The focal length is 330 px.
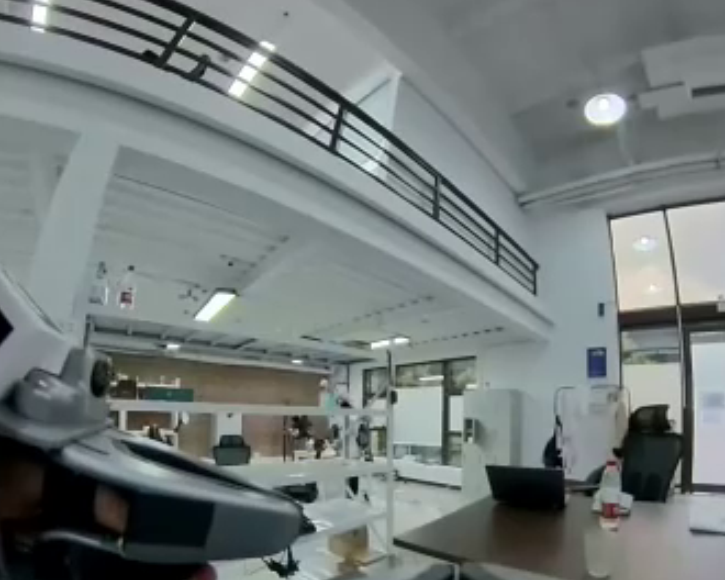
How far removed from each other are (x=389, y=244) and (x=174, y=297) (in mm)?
2455

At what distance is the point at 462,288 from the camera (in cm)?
322.8

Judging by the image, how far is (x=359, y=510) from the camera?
2228 mm

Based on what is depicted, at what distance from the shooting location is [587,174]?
463.6cm

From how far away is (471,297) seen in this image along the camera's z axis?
333.7cm

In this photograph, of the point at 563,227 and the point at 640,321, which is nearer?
the point at 640,321

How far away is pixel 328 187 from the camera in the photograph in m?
2.47

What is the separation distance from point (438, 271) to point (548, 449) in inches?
112.69

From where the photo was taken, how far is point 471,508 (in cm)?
99.6

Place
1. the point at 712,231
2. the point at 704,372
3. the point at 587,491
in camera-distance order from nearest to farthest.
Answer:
the point at 587,491, the point at 704,372, the point at 712,231

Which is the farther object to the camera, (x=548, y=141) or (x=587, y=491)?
(x=548, y=141)

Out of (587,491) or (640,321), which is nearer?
(587,491)

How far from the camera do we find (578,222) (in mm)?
4792

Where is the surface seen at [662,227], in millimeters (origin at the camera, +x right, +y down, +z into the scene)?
(4331, -1316, 3915)

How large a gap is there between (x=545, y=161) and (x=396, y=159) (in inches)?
134.19

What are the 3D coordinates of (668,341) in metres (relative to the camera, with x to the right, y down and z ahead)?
(4.110, 0.409, 3.316)

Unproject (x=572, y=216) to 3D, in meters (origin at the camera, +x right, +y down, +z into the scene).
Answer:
(3.282, -1.408, 4.906)

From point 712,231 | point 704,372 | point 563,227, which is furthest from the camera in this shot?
point 563,227

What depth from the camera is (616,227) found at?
14.741 ft

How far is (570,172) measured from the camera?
4.88 m

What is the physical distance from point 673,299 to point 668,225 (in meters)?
1.25

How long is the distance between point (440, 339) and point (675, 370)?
3906mm

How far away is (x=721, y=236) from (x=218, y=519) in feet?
19.52
